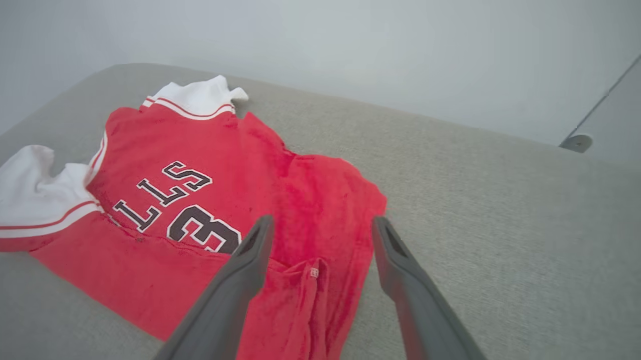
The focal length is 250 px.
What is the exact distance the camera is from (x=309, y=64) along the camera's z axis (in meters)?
0.56

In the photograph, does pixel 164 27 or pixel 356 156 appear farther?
pixel 164 27

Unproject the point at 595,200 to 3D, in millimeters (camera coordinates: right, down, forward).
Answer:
(307, 23, 260)

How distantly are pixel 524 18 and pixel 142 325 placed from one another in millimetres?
607

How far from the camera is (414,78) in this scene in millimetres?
494

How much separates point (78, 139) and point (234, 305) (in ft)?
1.62

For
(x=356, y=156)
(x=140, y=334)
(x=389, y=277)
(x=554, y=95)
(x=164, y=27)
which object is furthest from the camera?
(x=164, y=27)

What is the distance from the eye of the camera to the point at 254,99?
1.300 feet

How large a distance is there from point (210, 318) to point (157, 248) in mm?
214

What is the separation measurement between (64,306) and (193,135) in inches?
8.64

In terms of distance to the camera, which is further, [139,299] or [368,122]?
[368,122]

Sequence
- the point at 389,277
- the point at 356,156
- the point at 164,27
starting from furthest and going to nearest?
1. the point at 164,27
2. the point at 356,156
3. the point at 389,277

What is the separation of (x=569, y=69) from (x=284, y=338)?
557 millimetres

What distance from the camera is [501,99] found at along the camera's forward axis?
0.46 meters

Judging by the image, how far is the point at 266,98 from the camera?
0.40 m

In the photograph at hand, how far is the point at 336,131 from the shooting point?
0.33 m

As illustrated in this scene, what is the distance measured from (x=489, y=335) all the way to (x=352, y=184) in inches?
6.37

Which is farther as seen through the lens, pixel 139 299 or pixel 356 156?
pixel 356 156

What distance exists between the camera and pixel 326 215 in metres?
0.23

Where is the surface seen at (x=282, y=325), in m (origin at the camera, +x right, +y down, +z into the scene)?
(-0.028, 0.110, 0.184)

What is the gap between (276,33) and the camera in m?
0.54

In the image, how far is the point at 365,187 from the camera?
0.779 feet

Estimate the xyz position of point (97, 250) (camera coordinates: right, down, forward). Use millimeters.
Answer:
(-214, 69, 231)
